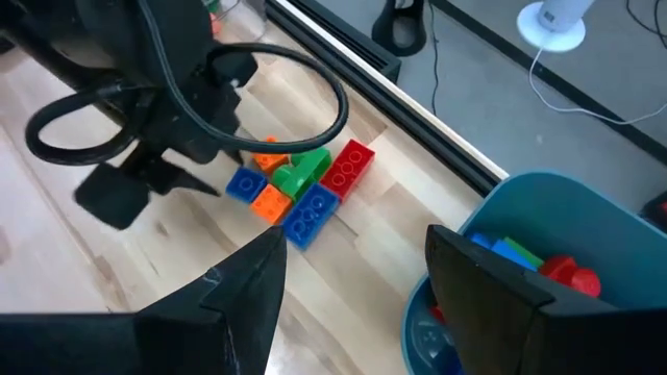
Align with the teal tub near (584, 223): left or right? Right.
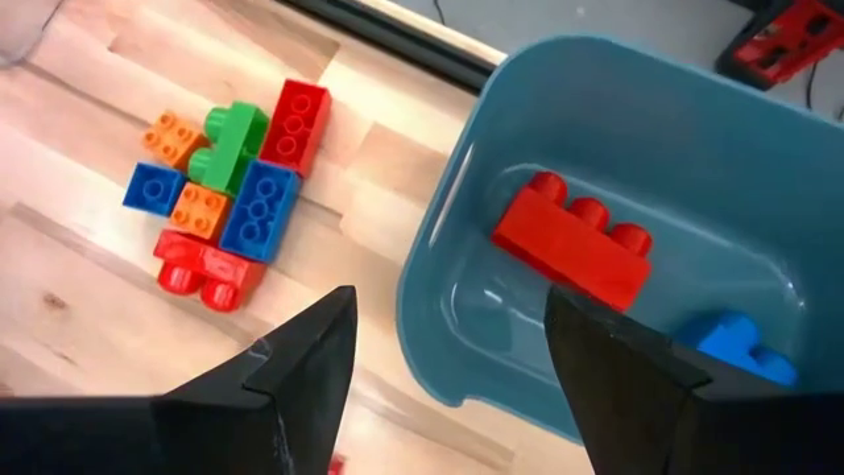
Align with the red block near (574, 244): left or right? Right.
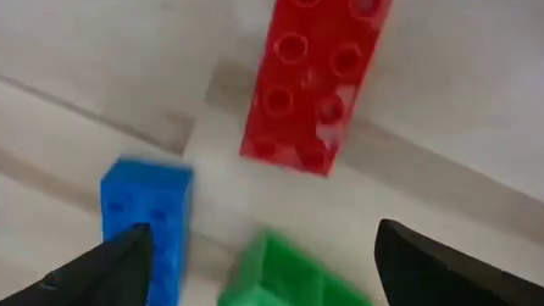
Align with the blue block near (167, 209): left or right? Left.
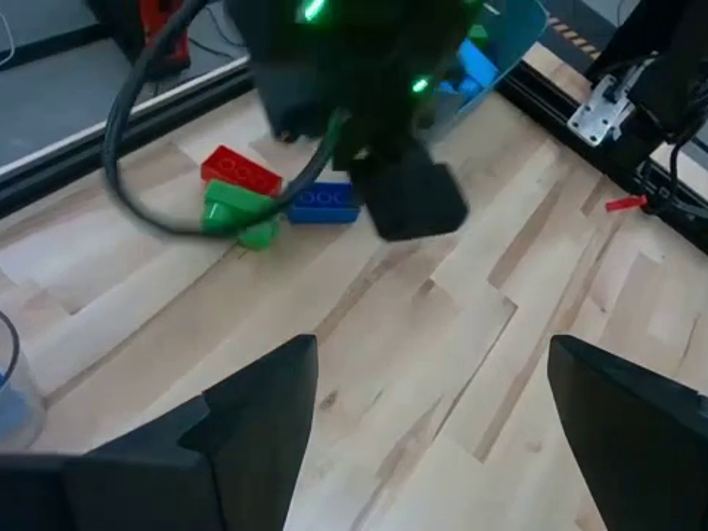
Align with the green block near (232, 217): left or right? Left.
